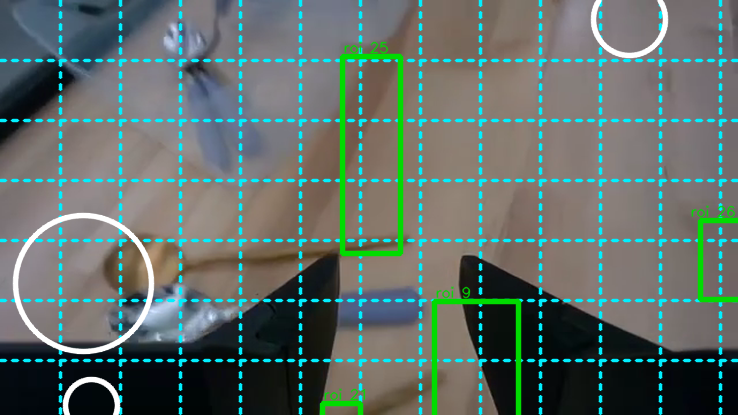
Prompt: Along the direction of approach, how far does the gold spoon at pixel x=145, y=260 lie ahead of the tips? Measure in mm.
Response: About 95 millimeters.

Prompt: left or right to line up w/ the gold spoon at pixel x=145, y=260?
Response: Going by the photo, left.

